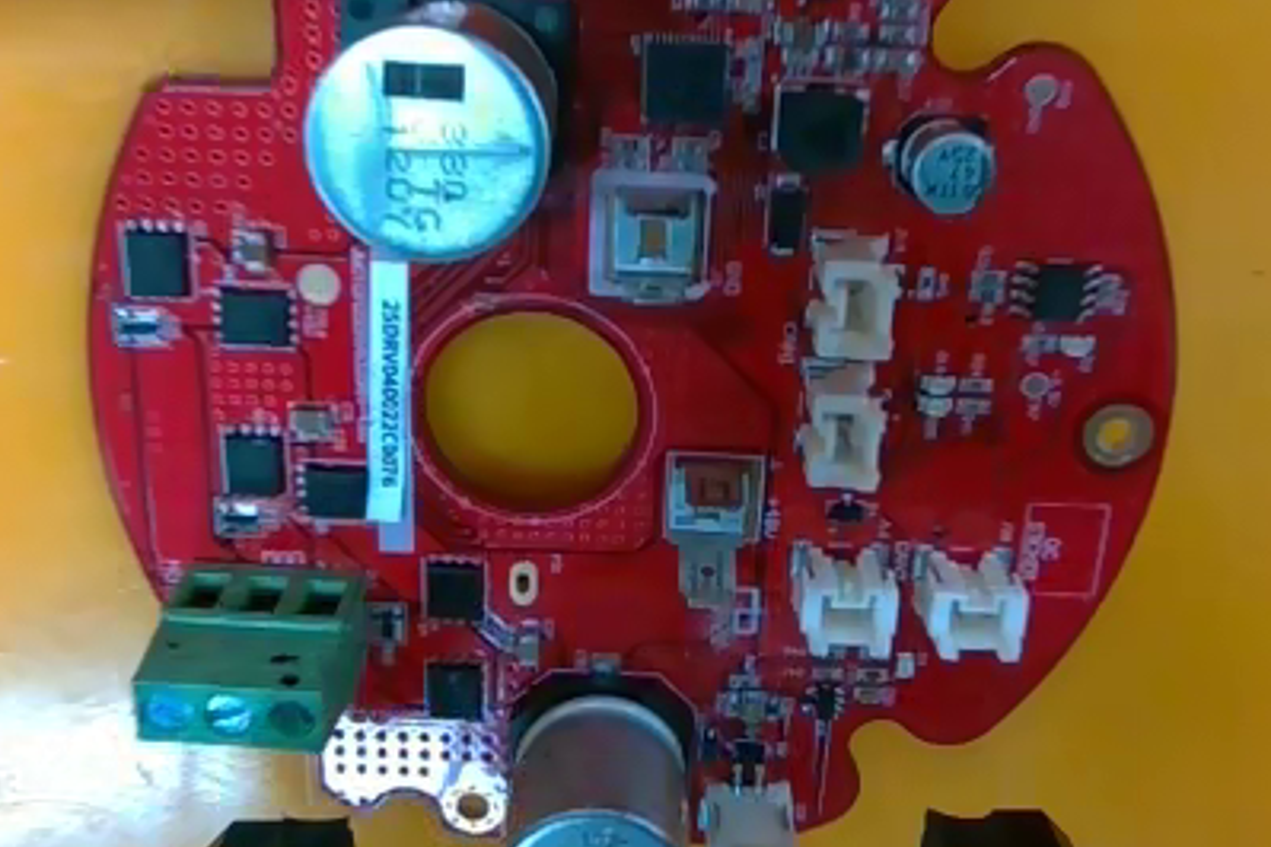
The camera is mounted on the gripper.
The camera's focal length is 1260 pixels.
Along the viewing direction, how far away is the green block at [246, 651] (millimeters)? That's 103 mm.
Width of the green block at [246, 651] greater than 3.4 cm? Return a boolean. False
